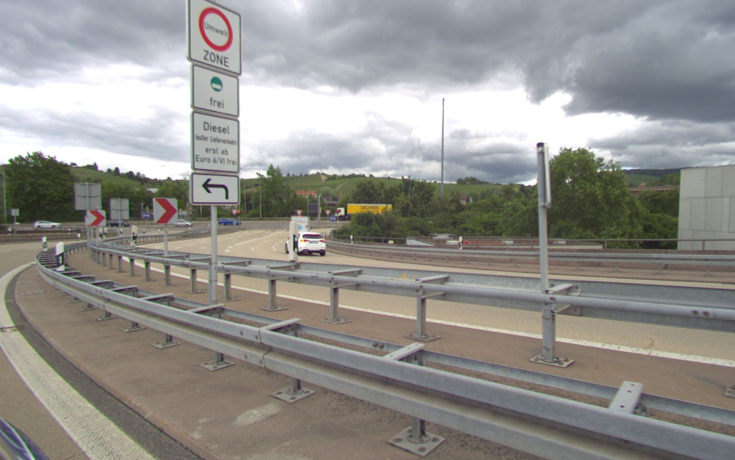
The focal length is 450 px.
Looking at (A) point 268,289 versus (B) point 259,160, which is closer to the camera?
(B) point 259,160

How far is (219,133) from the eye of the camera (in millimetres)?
6140

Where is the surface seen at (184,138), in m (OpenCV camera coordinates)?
(-2.31, -1.12, 5.81)

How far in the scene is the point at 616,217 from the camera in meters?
58.0

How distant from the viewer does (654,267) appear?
15.4m

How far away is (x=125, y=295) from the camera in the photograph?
864cm

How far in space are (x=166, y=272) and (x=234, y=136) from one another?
7432 millimetres

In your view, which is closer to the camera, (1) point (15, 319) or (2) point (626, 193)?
(1) point (15, 319)

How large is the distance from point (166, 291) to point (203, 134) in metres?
3.55

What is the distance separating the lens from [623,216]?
57.3 metres

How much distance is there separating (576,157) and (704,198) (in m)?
17.7

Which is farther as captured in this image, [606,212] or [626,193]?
[606,212]

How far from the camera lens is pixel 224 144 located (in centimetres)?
620

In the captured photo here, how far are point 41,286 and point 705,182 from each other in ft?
235

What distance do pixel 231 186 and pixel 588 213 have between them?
60159 mm

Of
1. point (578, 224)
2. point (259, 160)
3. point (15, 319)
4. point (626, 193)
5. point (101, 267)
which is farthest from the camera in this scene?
point (578, 224)

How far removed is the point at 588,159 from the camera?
58.4 meters

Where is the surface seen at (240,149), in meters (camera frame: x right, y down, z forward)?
(-1.78, -1.10, 6.43)

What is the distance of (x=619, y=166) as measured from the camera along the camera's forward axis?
5721cm

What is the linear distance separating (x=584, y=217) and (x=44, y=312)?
71556mm

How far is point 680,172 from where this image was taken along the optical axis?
6265cm

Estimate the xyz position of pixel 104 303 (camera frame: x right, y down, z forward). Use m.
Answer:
(-5.07, 1.37, 8.96)

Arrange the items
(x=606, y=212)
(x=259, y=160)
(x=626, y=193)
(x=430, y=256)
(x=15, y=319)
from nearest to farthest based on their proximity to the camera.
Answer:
(x=259, y=160), (x=15, y=319), (x=430, y=256), (x=626, y=193), (x=606, y=212)
